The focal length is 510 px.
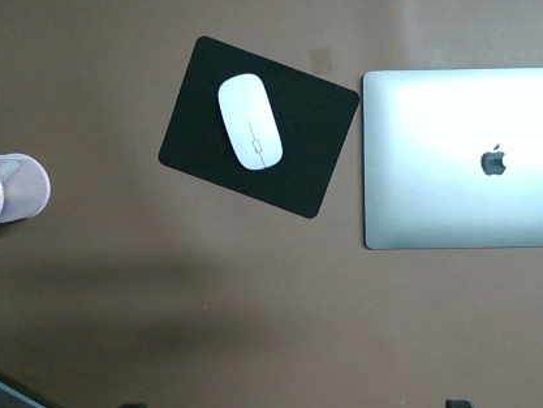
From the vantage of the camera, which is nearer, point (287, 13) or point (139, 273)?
point (287, 13)

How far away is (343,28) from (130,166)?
0.306 meters

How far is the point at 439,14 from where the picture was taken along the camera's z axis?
575 millimetres

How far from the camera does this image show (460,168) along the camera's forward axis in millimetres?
580

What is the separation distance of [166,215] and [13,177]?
0.171 m

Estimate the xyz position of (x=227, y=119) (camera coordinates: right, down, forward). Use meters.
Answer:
(-0.050, -0.098, 0.601)

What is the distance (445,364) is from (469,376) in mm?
34

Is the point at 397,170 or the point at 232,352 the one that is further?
the point at 232,352

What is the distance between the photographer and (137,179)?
0.646m

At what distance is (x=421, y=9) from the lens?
57.8 centimetres

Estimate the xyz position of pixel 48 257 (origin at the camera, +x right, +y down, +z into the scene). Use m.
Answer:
(-0.280, 0.069, 0.673)

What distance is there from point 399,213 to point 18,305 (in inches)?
19.71

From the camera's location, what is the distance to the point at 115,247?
65.9 cm

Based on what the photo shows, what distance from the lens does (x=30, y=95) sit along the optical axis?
656 mm

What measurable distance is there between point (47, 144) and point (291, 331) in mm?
381

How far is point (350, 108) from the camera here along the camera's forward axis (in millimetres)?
599

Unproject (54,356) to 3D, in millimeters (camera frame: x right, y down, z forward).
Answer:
(-282, 200, 685)

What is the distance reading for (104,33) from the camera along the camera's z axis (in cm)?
63.5

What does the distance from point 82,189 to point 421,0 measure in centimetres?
46.9

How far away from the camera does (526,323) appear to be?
23.21 inches

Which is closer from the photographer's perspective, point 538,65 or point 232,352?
point 538,65
